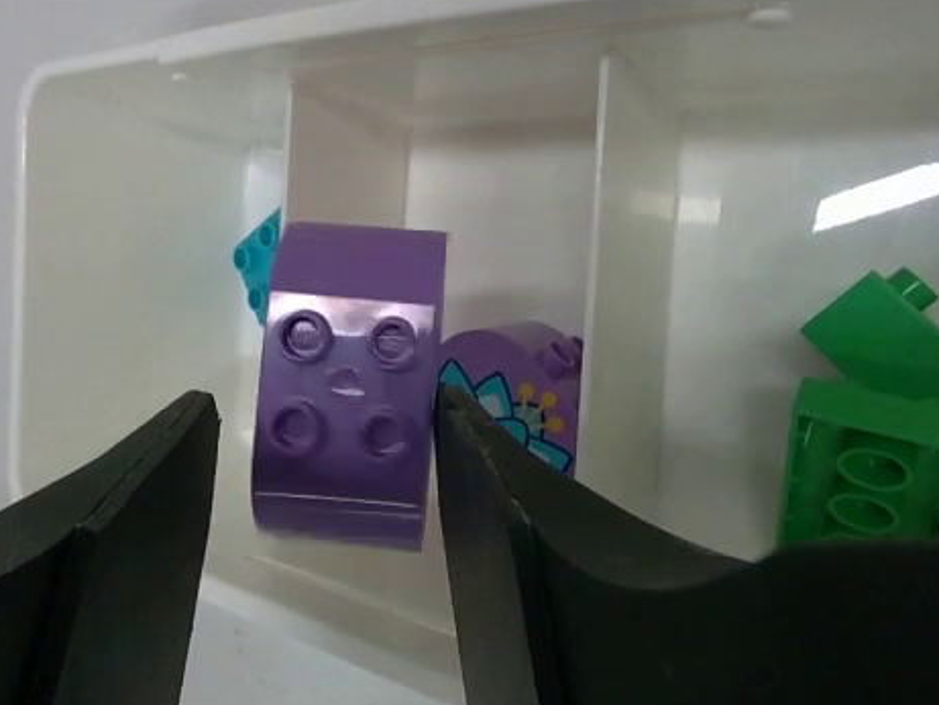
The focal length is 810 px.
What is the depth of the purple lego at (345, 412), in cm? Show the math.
True size ≈ 5.6 cm
Opposite edges: (335, 537), (361, 226)
Size in pixels = √((361 - 335)² + (537 - 226)²) = 312 px
Distance = focal length · true size / size in pixels = 810 · 5.6 / 312 = 14.5 cm
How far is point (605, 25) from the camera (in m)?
0.152
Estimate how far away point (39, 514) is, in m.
0.088
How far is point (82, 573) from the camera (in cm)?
7.7
